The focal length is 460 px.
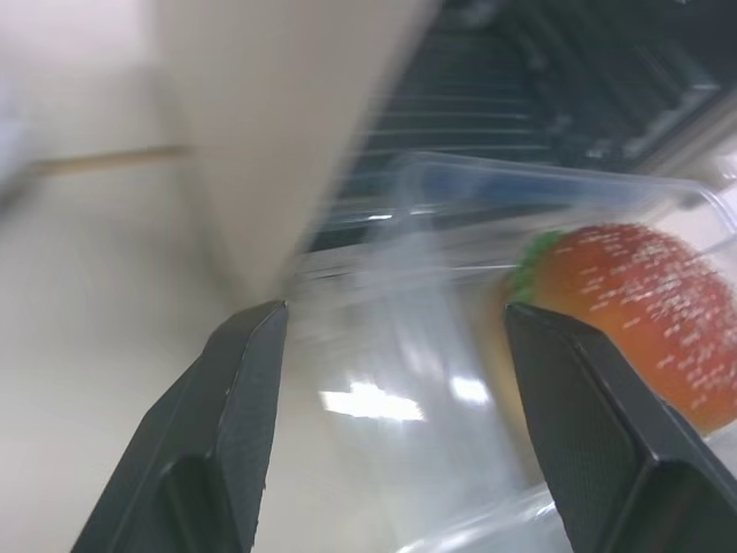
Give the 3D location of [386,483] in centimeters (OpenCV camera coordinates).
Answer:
(0.7, 8.6, 19.0)

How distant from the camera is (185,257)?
19.9 cm

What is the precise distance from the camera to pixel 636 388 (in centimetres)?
6.5

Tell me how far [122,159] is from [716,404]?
26.4 cm

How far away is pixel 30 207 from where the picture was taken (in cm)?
18.6

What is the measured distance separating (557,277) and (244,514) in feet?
0.490

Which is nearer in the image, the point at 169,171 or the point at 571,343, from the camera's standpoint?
the point at 571,343

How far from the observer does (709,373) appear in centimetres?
15.9

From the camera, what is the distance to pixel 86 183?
200 mm

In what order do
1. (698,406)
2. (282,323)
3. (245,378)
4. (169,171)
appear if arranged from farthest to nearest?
(169,171)
(698,406)
(282,323)
(245,378)

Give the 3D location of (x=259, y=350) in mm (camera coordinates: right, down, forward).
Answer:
(-19, 13, 80)

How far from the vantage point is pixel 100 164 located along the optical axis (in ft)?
0.674

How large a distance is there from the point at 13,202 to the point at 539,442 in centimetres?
21.4

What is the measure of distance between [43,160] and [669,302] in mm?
262

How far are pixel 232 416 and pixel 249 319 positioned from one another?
0.025 m

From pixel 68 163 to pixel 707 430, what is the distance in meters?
0.278

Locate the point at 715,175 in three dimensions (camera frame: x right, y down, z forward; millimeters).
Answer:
(193, -57, 248)

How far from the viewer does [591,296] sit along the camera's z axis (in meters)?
0.168

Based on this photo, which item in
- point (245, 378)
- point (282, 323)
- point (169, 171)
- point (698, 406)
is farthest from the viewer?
point (169, 171)

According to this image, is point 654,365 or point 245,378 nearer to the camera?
point 245,378

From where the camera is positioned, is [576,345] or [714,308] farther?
[714,308]

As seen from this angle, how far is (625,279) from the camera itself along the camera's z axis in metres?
0.169

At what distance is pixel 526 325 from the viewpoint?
0.298 ft
